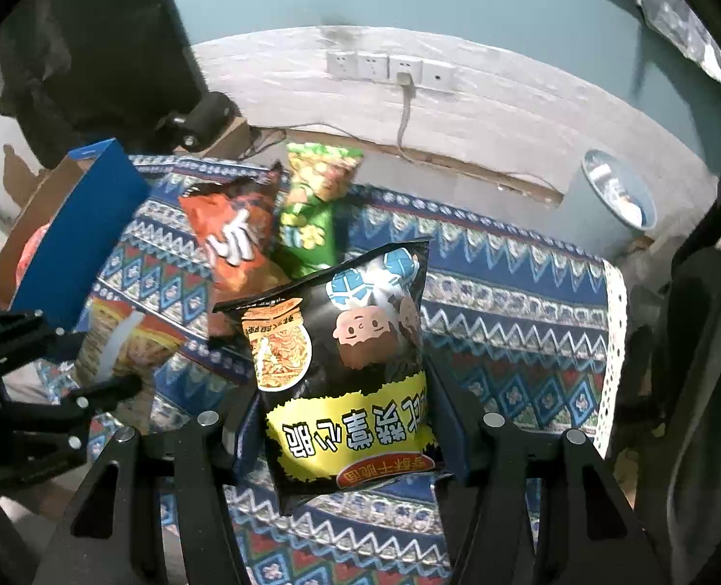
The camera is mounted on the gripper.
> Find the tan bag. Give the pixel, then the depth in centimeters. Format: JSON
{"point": [122, 347], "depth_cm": 13.6}
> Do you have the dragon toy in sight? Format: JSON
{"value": false}
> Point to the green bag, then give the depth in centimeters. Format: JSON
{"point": [310, 208], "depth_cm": 24.5}
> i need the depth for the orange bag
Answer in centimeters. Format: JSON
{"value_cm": 20.8}
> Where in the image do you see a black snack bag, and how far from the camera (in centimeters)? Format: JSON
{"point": [344, 343], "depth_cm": 8.7}
